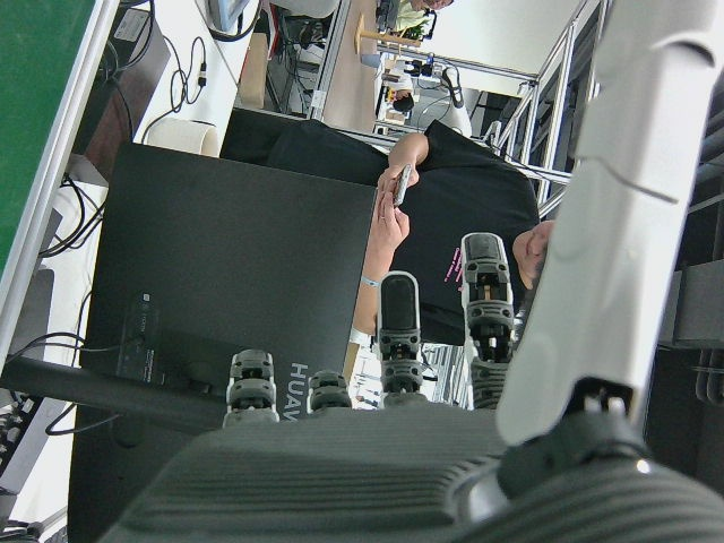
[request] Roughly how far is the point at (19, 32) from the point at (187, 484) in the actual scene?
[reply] roughly 216 mm
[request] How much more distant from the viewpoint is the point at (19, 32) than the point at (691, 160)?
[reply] roughly 140 mm
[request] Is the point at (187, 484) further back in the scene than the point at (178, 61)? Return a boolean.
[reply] false
